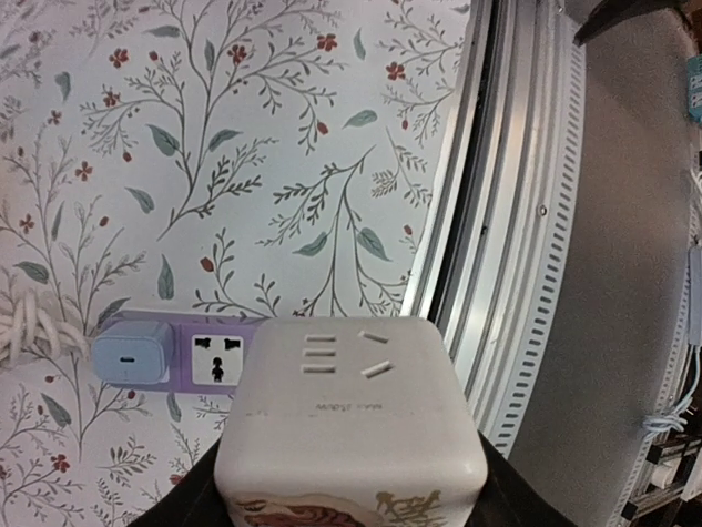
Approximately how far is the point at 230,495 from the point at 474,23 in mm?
412

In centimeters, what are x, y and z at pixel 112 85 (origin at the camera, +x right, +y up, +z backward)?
(-18.1, 13.4, -22.6)

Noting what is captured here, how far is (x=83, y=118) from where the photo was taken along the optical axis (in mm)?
221

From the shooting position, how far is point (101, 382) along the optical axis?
232 mm

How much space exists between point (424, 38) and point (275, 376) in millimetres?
328

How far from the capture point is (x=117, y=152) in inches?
9.12

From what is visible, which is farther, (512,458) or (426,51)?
(512,458)

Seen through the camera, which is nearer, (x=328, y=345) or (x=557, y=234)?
(x=328, y=345)

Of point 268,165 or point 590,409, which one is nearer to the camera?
point 268,165

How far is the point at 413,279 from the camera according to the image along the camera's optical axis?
0.303 metres

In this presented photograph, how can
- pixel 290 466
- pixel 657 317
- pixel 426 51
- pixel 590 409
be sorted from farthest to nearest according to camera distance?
pixel 657 317 → pixel 590 409 → pixel 426 51 → pixel 290 466

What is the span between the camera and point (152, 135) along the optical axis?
23.9 cm

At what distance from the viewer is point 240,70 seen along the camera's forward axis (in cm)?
25.5

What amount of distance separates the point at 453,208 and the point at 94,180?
28.7 cm

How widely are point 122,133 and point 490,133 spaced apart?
313 mm

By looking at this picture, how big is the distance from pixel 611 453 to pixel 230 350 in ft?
1.755

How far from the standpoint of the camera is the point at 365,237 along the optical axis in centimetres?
29.0

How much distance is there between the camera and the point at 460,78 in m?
0.313

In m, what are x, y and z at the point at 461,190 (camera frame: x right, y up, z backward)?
(0.096, 0.063, -0.315)

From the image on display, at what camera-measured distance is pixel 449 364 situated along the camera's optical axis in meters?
0.092

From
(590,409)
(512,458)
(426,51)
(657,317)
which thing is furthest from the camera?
(657,317)

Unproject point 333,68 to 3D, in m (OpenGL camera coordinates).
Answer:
(-0.014, 0.157, -0.277)

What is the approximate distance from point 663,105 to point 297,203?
61.1 centimetres
